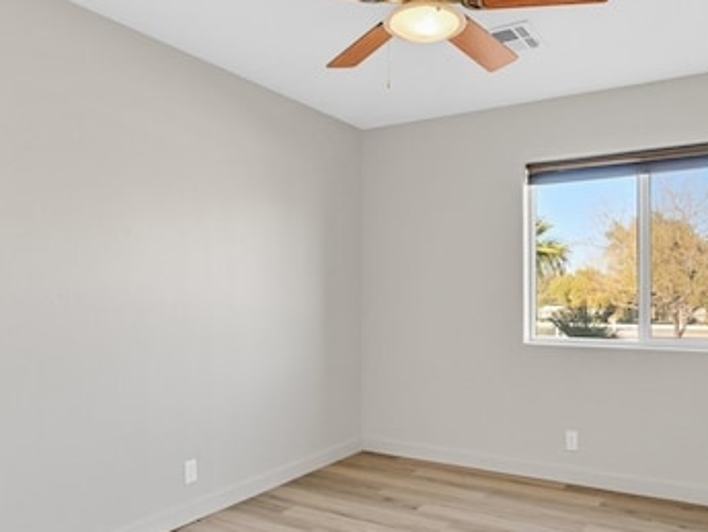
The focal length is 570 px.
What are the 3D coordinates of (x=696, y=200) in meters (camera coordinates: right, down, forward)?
(2.04, -0.39, 3.16)

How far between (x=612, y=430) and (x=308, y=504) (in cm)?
186

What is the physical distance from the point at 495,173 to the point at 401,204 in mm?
767

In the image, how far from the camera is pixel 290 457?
3783 mm

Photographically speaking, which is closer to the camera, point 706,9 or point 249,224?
point 706,9

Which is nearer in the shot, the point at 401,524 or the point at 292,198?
the point at 401,524

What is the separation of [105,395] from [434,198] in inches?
93.9

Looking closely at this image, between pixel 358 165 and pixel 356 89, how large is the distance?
0.90 metres

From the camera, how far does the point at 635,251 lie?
11.1 ft

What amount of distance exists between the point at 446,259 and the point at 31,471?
8.54 ft

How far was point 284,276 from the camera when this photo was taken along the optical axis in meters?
3.81

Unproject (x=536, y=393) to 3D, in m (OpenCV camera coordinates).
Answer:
(1.20, 0.83, 3.57)

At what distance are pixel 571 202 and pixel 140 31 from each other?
2.62m

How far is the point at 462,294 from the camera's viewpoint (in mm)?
3937

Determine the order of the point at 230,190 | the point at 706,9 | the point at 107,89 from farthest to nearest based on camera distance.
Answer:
the point at 230,190
the point at 107,89
the point at 706,9

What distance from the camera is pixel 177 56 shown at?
10.5 feet

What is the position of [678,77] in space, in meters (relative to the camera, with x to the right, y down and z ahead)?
(1.88, -1.09, 3.11)

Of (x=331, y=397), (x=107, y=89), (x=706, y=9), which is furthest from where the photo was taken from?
(x=331, y=397)

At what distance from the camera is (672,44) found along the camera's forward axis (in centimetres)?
271

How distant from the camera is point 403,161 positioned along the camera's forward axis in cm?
427

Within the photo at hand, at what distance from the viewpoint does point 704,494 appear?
2.93 meters

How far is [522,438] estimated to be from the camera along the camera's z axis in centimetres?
361

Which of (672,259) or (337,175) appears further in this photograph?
(337,175)
